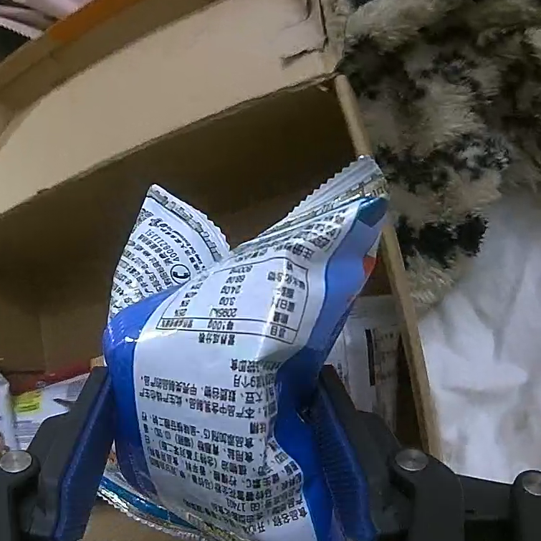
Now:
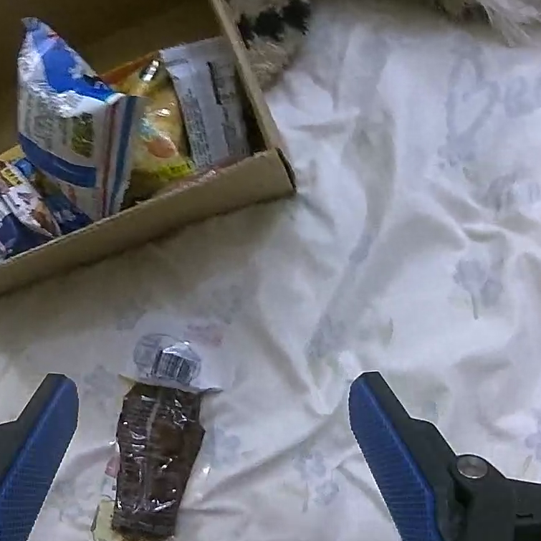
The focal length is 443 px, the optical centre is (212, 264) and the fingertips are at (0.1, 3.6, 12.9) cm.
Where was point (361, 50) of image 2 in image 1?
[538, 287]
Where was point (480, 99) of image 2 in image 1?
out of view
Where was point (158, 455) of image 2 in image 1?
out of view
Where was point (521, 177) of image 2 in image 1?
out of view
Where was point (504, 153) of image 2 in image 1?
out of view
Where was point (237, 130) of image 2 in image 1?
[387, 414]
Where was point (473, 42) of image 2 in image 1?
out of view
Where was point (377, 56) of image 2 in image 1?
out of view
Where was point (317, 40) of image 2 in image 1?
[487, 255]
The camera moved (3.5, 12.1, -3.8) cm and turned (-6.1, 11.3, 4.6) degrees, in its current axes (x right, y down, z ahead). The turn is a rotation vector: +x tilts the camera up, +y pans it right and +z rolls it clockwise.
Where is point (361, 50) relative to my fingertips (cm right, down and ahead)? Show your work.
In image 1: (538, 287)
Lens distortion: too large to triangulate
Estimated depth ≈ 26.1 cm
Right of the camera ≈ 10.0 cm
Down from the camera ≈ -14.4 cm
From the fingertips = (right, down, depth) - fingertips = (10.0, -14.4, 26.1) - (0.1, 3.6, 12.9) = (9.9, -18.0, 13.2) cm
Between the fingers? no
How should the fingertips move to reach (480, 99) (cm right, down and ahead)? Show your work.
In image 1: out of view, so can't triangulate
Estimated depth ≈ 21.5 cm
Right of the camera ≈ 15.9 cm
Down from the camera ≈ -9.8 cm
From the fingertips = (right, down, depth) - fingertips = (15.9, -9.8, 21.5) - (0.1, 3.6, 12.9) = (15.8, -13.4, 8.6) cm
Between the fingers? no
